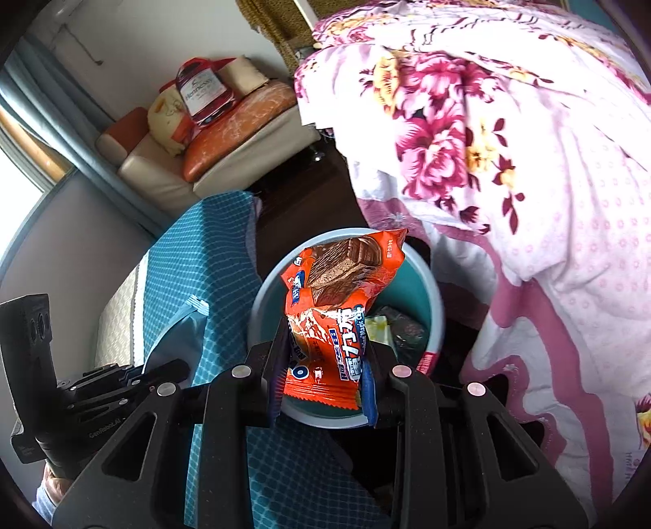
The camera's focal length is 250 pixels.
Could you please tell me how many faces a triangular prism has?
Five faces.
Say the depth of the orange snack packet at column 337, row 301. Say it as you would aloud.
ninety-seven millimetres
What is the depth value of the surface at column 219, row 225? Say it as you would aloud.
four hundred forty-four millimetres
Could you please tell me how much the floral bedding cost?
I can't tell from the photo.
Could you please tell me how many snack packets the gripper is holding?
Just one.
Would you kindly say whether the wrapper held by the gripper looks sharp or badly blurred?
It looks sharp.
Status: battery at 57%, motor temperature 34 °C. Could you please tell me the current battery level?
The battery level is 57%.
